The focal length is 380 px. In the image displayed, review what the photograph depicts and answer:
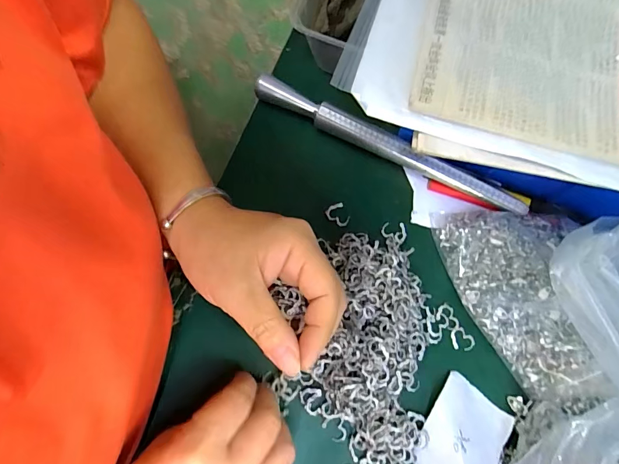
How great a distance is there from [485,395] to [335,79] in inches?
9.60

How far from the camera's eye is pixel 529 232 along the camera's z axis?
290 mm

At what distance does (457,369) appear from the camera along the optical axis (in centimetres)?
28.5

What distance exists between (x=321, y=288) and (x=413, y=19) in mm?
185

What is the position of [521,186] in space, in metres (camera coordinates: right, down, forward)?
(0.171, -0.036, 0.308)

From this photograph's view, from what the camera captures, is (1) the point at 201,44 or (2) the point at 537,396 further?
(1) the point at 201,44

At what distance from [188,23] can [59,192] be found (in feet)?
4.28

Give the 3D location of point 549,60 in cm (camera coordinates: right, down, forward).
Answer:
(15.3, -10.9, 24.4)

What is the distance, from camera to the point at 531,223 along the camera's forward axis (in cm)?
29.4

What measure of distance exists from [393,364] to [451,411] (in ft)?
0.16

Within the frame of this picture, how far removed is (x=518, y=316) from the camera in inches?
10.81

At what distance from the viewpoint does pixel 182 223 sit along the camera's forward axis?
219 mm

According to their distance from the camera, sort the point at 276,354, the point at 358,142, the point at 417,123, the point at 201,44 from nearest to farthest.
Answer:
the point at 276,354, the point at 417,123, the point at 358,142, the point at 201,44

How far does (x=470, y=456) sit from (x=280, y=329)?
15.8 cm

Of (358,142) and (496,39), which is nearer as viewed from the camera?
(496,39)

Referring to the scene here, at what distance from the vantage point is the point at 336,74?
0.23 metres

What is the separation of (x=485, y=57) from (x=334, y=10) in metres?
0.14

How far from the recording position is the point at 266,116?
341 millimetres

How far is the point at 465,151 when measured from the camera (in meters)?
0.23

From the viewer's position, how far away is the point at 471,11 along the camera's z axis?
0.25 m

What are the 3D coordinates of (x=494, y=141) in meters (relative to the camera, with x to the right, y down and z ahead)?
(0.110, -0.053, 0.228)

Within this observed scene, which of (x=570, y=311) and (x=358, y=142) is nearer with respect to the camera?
(x=570, y=311)

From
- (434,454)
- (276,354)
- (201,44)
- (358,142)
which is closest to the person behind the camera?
(276,354)
